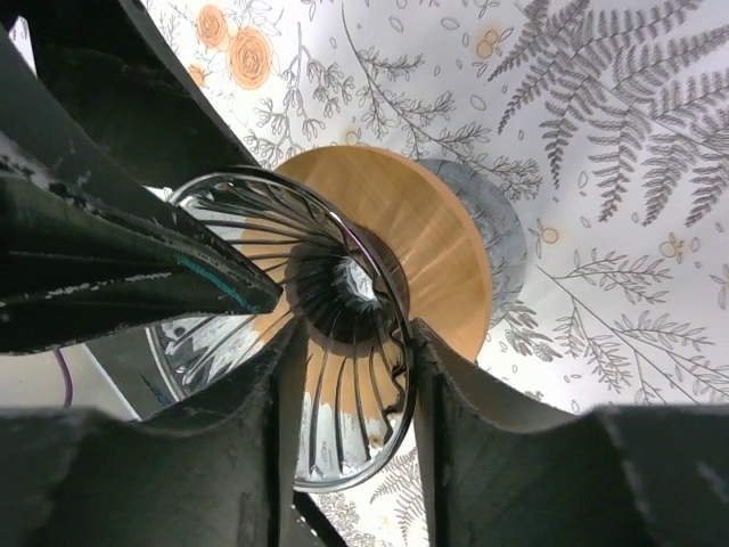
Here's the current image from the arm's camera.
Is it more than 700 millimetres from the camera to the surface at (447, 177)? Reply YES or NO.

NO

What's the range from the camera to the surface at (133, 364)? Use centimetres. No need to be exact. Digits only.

47

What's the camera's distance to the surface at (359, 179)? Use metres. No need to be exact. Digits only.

0.17

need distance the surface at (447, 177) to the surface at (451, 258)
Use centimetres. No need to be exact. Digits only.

11

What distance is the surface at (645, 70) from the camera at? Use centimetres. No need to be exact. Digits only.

21

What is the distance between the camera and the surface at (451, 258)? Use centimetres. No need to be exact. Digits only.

16

